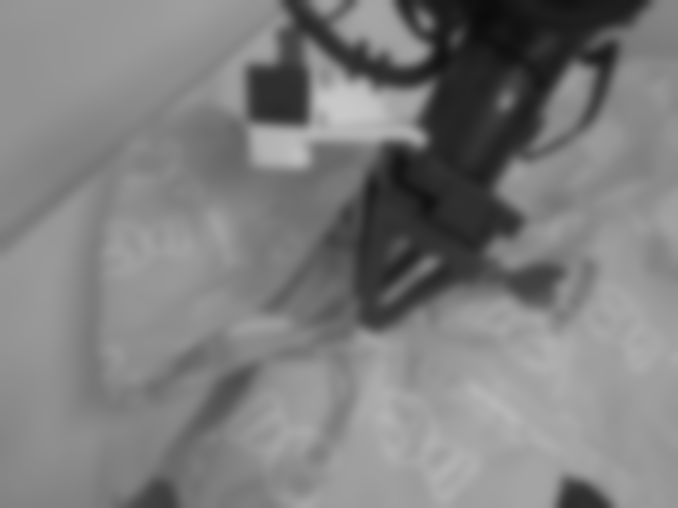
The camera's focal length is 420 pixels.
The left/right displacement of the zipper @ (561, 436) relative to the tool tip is twelve centimetres to the right.
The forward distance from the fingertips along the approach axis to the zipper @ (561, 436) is fourteen centimetres.
